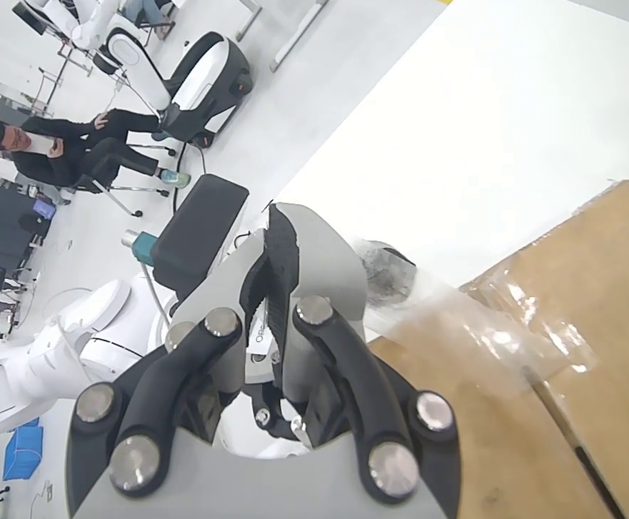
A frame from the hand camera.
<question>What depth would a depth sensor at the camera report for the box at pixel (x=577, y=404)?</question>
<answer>21.4cm</answer>
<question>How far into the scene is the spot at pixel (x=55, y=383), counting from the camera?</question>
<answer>31.5cm</answer>
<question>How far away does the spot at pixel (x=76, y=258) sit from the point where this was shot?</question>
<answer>344.8cm</answer>
